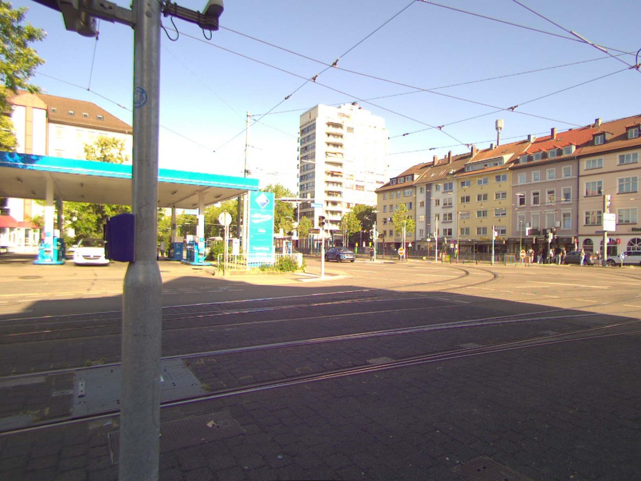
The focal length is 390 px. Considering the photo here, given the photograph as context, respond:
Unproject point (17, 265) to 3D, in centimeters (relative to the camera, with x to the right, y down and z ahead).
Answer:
(-1360, 108, 1752)

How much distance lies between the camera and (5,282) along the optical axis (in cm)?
1276

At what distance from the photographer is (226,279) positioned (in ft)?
50.6

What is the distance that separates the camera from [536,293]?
11.7 meters

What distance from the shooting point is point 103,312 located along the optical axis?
23.9ft

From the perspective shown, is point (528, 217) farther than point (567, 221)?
Yes

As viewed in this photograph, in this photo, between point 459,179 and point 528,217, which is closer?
point 528,217

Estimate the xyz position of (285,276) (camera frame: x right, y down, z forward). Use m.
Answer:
(-1.53, 1.52, 17.14)

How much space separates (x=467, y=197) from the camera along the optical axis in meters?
70.7

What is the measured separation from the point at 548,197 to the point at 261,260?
59.8m

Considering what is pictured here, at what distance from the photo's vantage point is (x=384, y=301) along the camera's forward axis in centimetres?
937

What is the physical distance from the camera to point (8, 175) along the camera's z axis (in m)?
21.7

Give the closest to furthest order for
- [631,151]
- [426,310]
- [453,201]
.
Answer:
1. [426,310]
2. [631,151]
3. [453,201]

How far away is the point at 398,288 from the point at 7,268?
15950 millimetres

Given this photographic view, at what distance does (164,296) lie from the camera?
1019 cm

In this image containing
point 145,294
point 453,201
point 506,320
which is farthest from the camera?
point 453,201

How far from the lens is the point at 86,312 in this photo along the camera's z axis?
7.27 m

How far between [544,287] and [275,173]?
77.5ft

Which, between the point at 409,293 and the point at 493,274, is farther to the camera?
the point at 493,274

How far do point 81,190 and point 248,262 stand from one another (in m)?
16.5

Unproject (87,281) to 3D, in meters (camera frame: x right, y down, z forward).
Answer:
(-8.11, 1.40, 13.61)

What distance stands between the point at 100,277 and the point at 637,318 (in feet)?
52.5

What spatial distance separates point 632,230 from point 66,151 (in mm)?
74953
